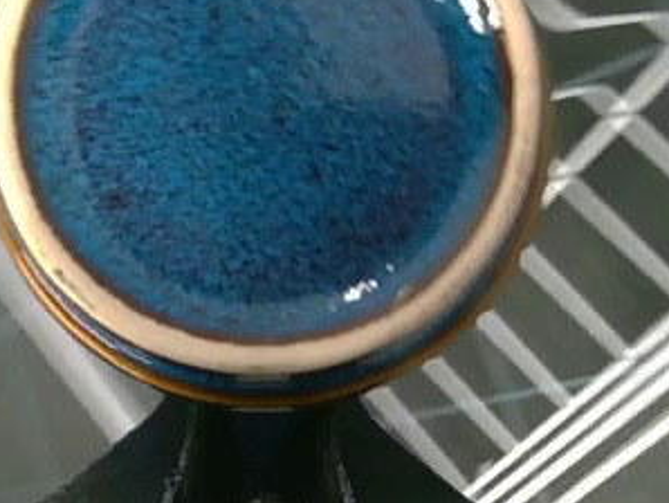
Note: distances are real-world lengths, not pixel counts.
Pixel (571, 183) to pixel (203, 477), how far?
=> In the real scene, pixel (571, 183) and pixel (203, 477) are separated by 27.1 cm, point to point.
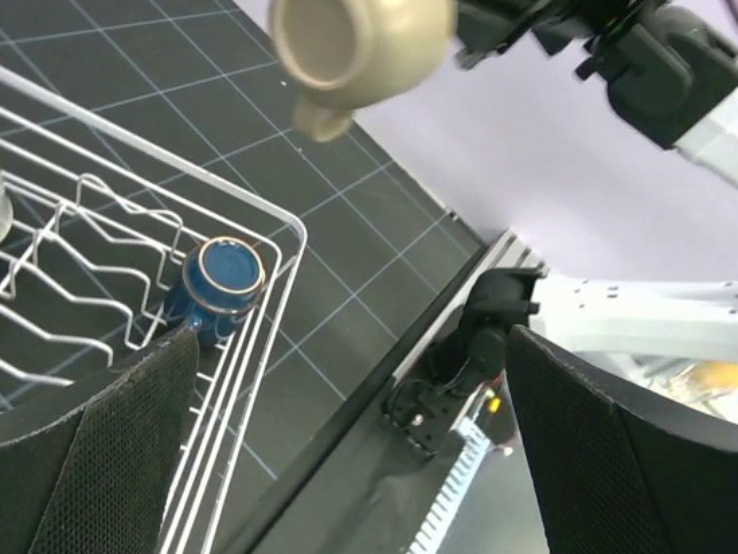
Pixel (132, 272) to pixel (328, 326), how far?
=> In the real scene, pixel (132, 272) and pixel (328, 326) are separated by 19.5 cm, point to point.
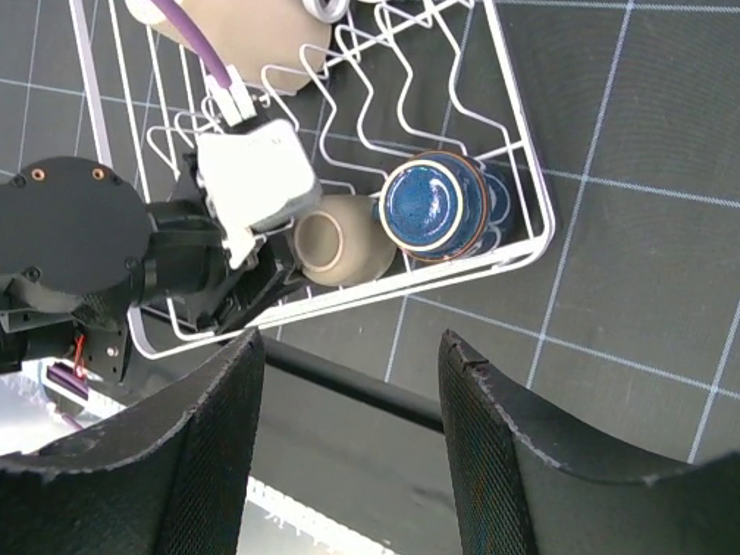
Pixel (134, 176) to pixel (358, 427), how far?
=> In the real scene, pixel (134, 176) and pixel (358, 427) are separated by 34.1 cm, point to point.
